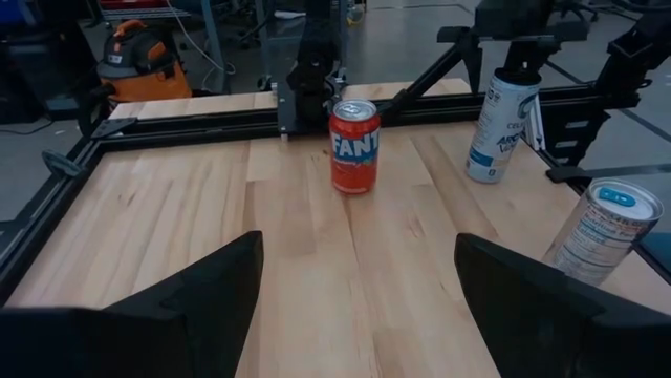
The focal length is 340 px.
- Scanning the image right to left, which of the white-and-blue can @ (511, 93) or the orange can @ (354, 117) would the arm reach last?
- the orange can
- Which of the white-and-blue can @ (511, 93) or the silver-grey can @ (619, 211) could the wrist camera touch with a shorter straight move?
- the silver-grey can
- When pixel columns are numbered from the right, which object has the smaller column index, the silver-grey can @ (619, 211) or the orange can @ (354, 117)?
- the silver-grey can
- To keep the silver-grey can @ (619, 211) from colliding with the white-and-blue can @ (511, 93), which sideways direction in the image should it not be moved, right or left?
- left
